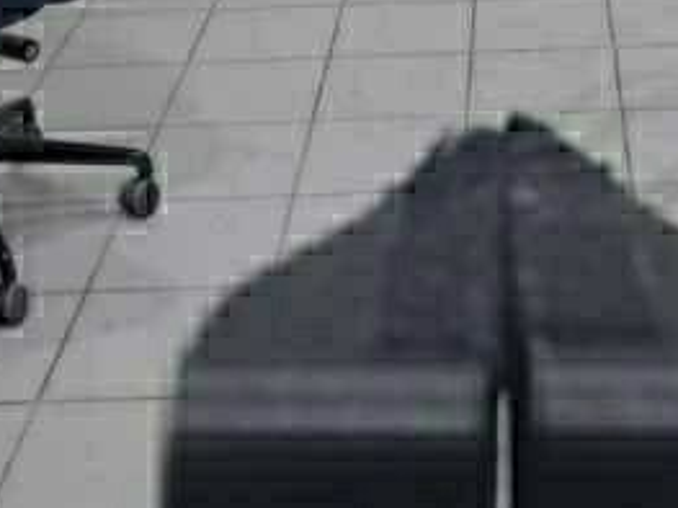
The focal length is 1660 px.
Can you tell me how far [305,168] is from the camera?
9.040 ft

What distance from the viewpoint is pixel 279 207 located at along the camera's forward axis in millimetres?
2655

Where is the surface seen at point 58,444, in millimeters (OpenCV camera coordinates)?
(-350, 238, 2199)

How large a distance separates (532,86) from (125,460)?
113.0cm

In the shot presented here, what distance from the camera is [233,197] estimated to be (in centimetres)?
270.8

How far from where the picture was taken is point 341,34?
3212 mm

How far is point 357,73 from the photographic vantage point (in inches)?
120.28

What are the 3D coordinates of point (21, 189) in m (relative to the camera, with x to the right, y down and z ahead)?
(-0.512, -0.108, 2.804)

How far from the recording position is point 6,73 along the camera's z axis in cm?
319.6

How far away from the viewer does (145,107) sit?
9.921 feet

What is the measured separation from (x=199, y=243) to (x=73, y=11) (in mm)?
1017

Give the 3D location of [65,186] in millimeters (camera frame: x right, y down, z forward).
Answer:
(-442, -112, 2797)

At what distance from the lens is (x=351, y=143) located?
2.827 meters

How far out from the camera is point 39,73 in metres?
3.188
